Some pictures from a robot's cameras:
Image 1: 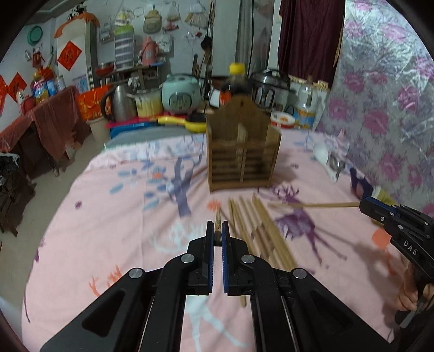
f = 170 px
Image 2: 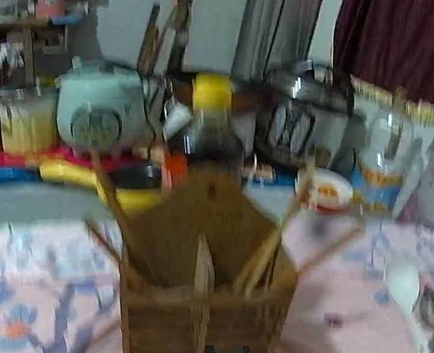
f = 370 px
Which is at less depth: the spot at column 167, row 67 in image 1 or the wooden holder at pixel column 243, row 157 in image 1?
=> the wooden holder at pixel column 243, row 157 in image 1
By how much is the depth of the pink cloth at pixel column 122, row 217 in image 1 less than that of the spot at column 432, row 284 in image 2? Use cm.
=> 25.5 cm
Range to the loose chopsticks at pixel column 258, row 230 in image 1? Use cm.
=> 28.4 cm
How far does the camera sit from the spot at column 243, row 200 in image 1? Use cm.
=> 34.6 cm
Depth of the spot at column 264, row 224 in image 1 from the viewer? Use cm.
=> 29.5 cm
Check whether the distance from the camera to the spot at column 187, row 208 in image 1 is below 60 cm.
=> yes
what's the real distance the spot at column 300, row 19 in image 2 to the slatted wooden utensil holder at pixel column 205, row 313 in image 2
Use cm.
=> 223.3 cm
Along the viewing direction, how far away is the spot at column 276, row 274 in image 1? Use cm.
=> 6.6 cm
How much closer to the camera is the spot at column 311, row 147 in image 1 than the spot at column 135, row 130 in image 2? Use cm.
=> 29.7 cm
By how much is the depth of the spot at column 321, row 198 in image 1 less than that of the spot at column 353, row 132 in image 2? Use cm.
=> 61.9 cm
